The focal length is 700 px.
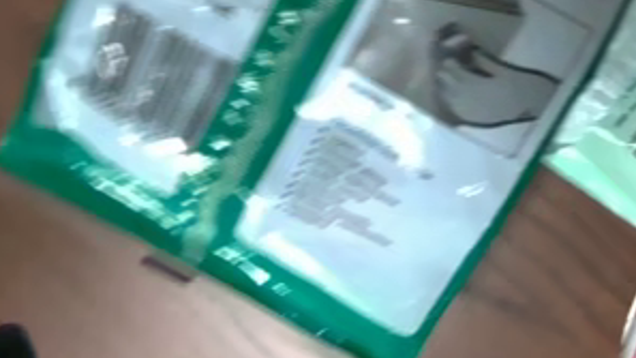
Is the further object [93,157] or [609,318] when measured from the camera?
[609,318]

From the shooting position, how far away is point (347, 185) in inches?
7.52

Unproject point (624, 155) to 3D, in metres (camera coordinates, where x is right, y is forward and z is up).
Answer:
(0.084, 0.185, 0.006)

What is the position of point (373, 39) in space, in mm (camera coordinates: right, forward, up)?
(14, 175, 36)

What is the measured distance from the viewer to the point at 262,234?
20.2 cm

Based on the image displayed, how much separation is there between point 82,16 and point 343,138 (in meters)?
0.08

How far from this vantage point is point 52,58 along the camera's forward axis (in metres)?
0.20

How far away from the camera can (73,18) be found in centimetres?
19.2

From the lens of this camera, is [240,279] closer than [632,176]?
No

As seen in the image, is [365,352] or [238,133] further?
[365,352]

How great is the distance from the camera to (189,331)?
11.15 inches

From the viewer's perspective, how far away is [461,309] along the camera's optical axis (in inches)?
9.59

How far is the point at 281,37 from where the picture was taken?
0.18 meters

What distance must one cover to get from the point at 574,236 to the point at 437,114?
7.8 centimetres

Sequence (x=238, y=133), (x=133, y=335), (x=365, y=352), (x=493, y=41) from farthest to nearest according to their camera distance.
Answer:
(x=133, y=335) → (x=365, y=352) → (x=238, y=133) → (x=493, y=41)

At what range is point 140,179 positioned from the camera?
0.669 feet

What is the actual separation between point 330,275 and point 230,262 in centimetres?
3.0

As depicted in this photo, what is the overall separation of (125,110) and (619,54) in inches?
5.33

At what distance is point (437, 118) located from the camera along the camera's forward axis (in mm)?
178

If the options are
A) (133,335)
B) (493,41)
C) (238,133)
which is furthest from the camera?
(133,335)

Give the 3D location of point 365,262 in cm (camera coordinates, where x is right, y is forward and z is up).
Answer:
(1.4, 20.0, -2.3)

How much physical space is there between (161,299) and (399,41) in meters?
0.16
